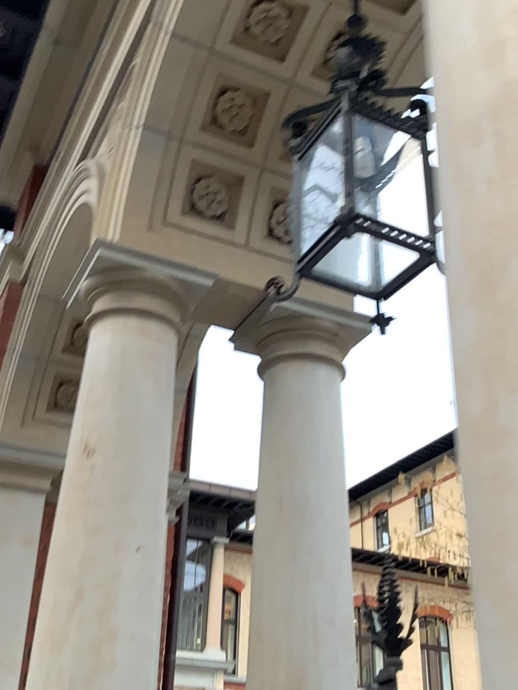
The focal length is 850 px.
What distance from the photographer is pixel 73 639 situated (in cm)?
261

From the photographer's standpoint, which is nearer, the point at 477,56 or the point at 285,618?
the point at 477,56

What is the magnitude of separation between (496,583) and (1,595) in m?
4.24

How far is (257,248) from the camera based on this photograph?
138 inches

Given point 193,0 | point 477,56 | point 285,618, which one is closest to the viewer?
point 477,56

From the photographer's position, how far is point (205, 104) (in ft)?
11.3

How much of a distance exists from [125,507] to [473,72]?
79.7 inches

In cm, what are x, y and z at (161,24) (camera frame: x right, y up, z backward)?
(-39, 127, -332)

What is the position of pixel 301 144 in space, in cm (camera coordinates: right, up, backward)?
(14, 65, -273)

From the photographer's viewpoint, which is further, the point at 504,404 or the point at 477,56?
the point at 477,56

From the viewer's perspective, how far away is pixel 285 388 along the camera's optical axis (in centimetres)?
332

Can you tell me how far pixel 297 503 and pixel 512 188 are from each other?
224cm

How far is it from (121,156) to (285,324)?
95 centimetres

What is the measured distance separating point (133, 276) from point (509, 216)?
2384 millimetres

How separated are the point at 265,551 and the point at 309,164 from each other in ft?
4.50

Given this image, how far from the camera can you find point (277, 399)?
3.32m

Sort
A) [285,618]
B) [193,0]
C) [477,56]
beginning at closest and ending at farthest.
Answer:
[477,56] → [285,618] → [193,0]

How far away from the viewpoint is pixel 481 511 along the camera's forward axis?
0.88 m

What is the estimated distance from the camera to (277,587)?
9.74 ft

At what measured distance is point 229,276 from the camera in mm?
3390

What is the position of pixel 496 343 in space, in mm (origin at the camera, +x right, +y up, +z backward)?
(257, 1, -913)

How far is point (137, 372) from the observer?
9.93 feet
